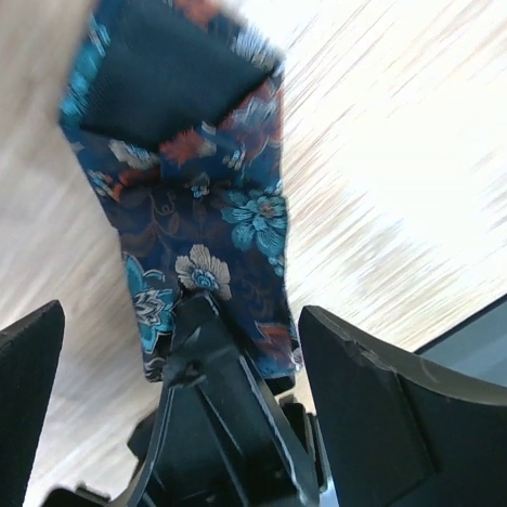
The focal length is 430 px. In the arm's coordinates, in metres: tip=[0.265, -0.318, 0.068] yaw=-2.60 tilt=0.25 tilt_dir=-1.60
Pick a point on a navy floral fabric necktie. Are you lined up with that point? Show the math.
Navy floral fabric necktie: at (172, 101)
Spot straight below the gripper: (184, 301)
Error right in the image ~ 0.002 m
Error up in the image ~ 0.055 m
Image right, in the arm's axes = (cos(yaw), sin(yaw)) = (cos(-2.60), sin(-2.60)) = (-0.857, -0.516)
Image up, in the arm's axes = (-sin(yaw), cos(yaw)) = (0.516, -0.857)
Move = error right * image right + error up * image up = 0.002 * (-0.857, -0.516) + 0.055 * (0.516, -0.857) = (0.027, -0.048) m
New position = tip + move = (0.265, -0.318) + (0.027, -0.048) = (0.292, -0.366) m
Distance to move = sqrt(0.027**2 + (-0.048)**2) = 0.055 m
Lined up (within 0.02 m)? 0.055 >= 0.02, so no
